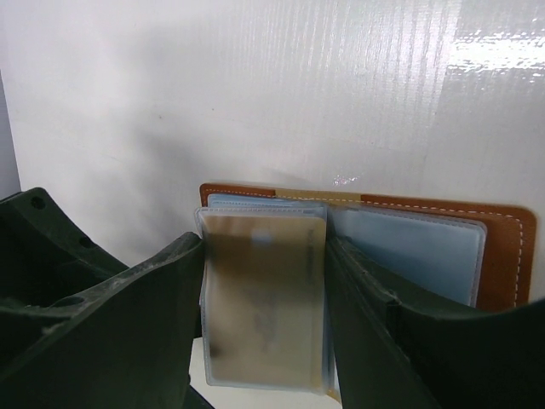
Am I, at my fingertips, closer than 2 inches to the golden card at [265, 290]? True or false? true
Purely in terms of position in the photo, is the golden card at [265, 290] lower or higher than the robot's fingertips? lower
